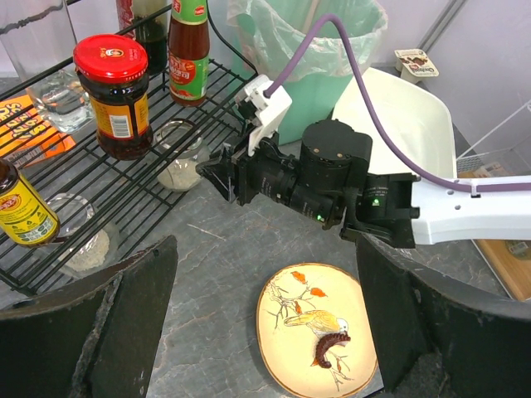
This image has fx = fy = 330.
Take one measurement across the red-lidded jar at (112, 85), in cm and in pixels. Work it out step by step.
Physical size ≈ 13.7 cm
Edges: (108, 35), (118, 158)
Size in the image = √((118 − 108)² + (158 − 35)²) = 123 px
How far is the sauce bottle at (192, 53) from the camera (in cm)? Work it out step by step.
Physical size ≈ 4.8 cm
Edges: (169, 53), (207, 53)
Size in the image = 207 − 169 = 38 px
Distance = focal length × physical size ÷ size in the image = 330 × 4.8 ÷ 38 = 41.7 cm
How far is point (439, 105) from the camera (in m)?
0.770
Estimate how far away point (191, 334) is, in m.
0.461
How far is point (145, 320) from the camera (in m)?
0.110
